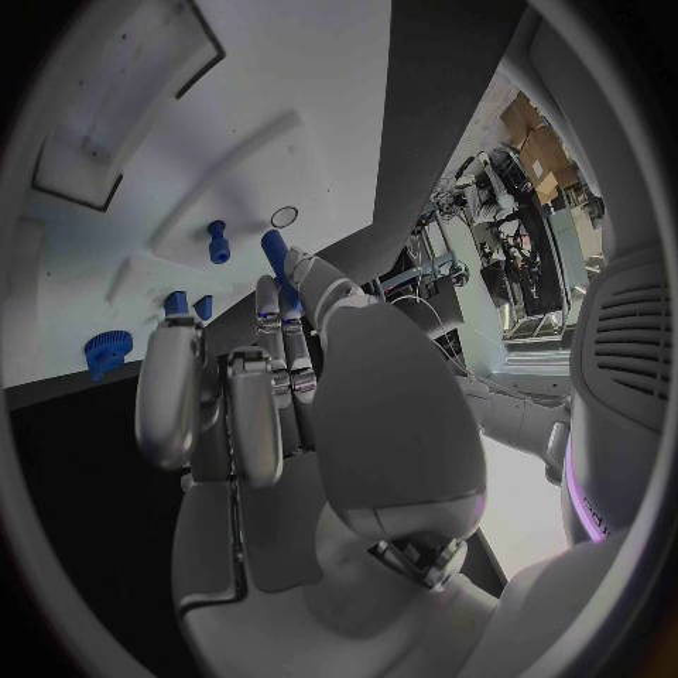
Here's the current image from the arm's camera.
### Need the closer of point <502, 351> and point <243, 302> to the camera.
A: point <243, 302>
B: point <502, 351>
A

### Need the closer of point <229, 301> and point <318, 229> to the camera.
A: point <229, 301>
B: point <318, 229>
B

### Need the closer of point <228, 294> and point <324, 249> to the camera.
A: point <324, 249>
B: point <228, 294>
B

